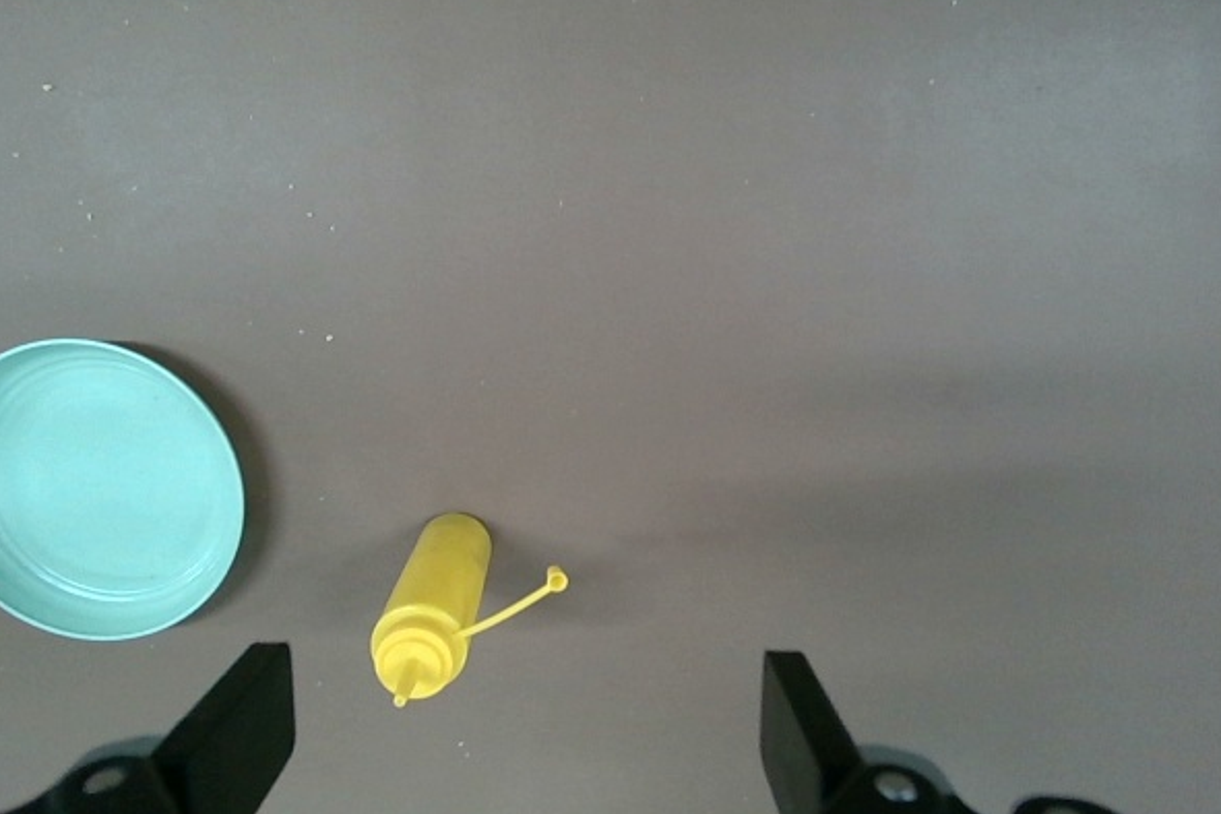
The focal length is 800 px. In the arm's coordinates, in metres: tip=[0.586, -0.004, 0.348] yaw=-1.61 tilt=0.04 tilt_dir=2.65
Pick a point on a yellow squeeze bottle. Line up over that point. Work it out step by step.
Yellow squeeze bottle: pixel (428, 622)
Spot straight below the gripper: (574, 384)
Error right in the picture ≈ -0.068 m
Error up in the picture ≈ -0.092 m
Picture right, in the arm's axes = (cos(yaw), sin(yaw)) = (cos(-1.61), sin(-1.61)) = (-0.039, -0.999)
Picture up, in the arm's axes = (-sin(yaw), cos(yaw)) = (0.999, -0.039)
Move = error right × picture right + error up × picture up = -0.068 × (-0.039, -0.999) + (-0.092) × (0.999, -0.039) = (-0.089, 0.072) m
Goal = tip + move = (0.586, -0.004) + (-0.089, 0.072) = (0.497, 0.068) m
Distance to move = √((-0.089)² + 0.072²) = 0.114 m
Lined up before the move (within 0.02 m)? 0.114 ≥ 0.02, so no
